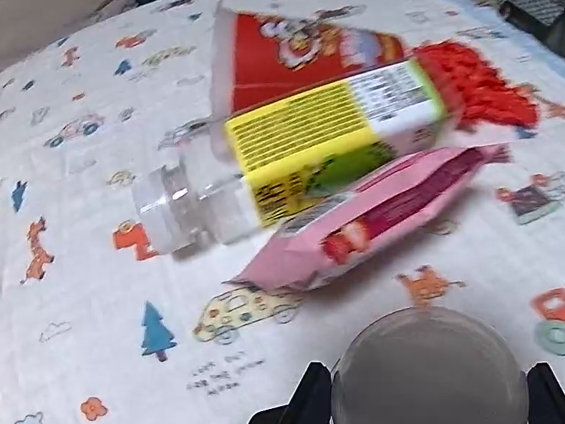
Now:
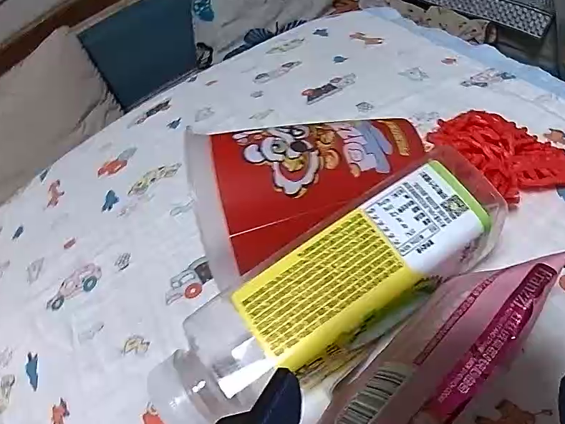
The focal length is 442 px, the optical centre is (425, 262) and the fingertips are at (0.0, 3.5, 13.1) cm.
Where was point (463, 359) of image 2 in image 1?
[395, 198]
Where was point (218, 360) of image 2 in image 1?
[201, 173]
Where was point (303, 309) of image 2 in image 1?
[280, 140]
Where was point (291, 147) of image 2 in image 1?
[301, 31]
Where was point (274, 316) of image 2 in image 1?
[256, 141]
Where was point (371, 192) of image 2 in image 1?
[355, 74]
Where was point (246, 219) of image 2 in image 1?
[250, 77]
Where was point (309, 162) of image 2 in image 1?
[312, 45]
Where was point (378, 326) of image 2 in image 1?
[334, 181]
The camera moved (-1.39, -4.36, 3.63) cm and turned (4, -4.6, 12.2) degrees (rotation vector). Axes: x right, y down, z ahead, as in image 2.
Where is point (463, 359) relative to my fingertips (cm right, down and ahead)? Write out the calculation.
Match in image 1: (395, 198)
Lens distortion: small
Without the rotation = (395, 198) rotated by (-4, 4.6, -12.2) degrees = (421, 233)
Disparity in y = 233 − 359 = -126 px
Pixels from centre = 233 − 262 = -29 px
Depth = (focal length × move down − pixels from centre × move ahead) ÷ disparity = (442 × (-4.36) − (-29) × 3.63) ÷ (-126) = (-1927.12 − (-105.27)) ÷ (-126) = -1821.85 ÷ (-126) = 14.5 cm
Right of the camera = (x − centre x) × depth ÷ focal length = (463 − 425) × 14.5 ÷ 442 = 1.2 cm
Down from the camera = (y − centre y) × depth ÷ focal length = (359 − 262) × 14.5 ÷ 442 = 3.2 cm
From the fingertips = (right, down, depth) − fingertips = (1.2, 3.2, 14.5) − (0.0, 3.5, 13.1) = (1.2, -0.3, 1.4) cm
If I closed now, would that point be between the fingertips? maybe
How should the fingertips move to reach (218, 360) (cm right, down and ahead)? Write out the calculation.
Match in image 1: (201, 173)
Lens distortion: too large to triangulate
Depth by eye ≈ 14.2 cm
Right of the camera ≈ -7.4 cm
Down from the camera ≈ 3.5 cm
From the fingertips = (right, down, depth) − fingertips = (-7.4, 3.5, 14.2) − (0.0, 3.5, 13.1) = (-7.4, 0.0, 1.1) cm
If I closed now, would that point be between the fingertips? no
